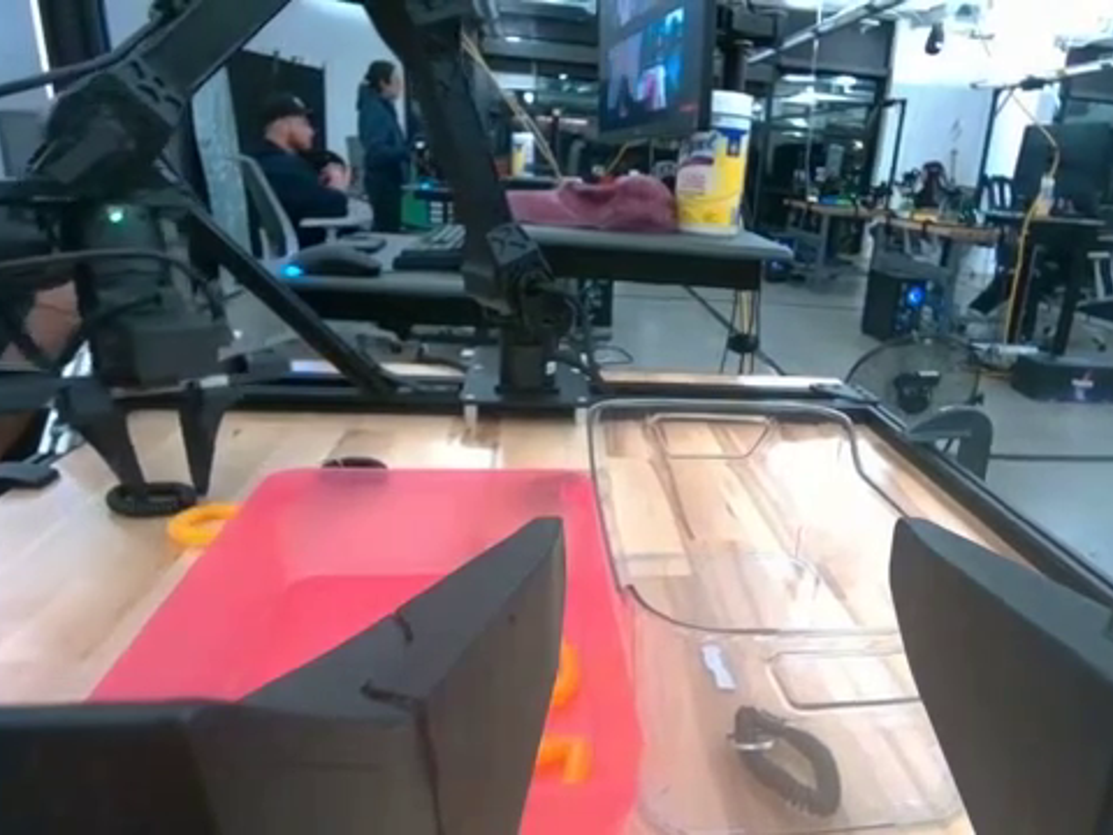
Nudging the black spring keychain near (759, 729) so it sits nearer the image's vertical centre line means moving it which way, left or right?
Answer: left
Suppose someone pokes the black spring keychain so it slides right in the picture; does it go toward the centre or away from the centre of the frame?
Answer: away from the centre
